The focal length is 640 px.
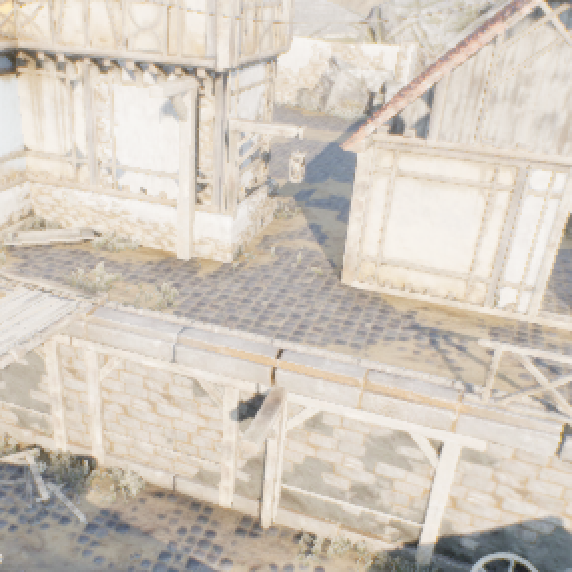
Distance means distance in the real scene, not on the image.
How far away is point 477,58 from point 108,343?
7853mm

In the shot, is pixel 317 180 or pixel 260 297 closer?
pixel 260 297

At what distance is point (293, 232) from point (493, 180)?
17.9 ft

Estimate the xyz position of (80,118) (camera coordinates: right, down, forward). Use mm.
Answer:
(-4506, -3613, 13764)

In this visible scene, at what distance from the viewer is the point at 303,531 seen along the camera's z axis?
1140 cm

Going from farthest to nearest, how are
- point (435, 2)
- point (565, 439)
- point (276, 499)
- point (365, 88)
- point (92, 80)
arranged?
point (435, 2), point (365, 88), point (92, 80), point (276, 499), point (565, 439)

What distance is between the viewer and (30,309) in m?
10.7

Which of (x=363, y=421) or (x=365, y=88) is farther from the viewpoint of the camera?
(x=365, y=88)

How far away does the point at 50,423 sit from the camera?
12.5m

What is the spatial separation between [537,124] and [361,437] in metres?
5.95

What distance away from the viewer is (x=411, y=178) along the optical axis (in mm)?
12111

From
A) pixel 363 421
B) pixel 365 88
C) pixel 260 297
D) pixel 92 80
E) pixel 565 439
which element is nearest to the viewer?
pixel 565 439

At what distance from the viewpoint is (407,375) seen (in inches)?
407

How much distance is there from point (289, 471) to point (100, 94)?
862 cm

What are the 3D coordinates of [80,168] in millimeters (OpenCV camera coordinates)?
(-4682, -2631, 14251)

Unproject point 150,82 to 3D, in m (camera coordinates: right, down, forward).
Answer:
(-2.80, -4.10, 12.99)

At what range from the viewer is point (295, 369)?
33.4 ft

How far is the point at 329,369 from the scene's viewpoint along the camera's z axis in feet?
33.1

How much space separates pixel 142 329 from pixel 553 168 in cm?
753

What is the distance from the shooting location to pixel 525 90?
35.9 ft

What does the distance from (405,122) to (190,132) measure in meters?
4.12

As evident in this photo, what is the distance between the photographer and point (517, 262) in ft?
39.9

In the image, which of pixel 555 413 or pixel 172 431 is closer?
pixel 555 413
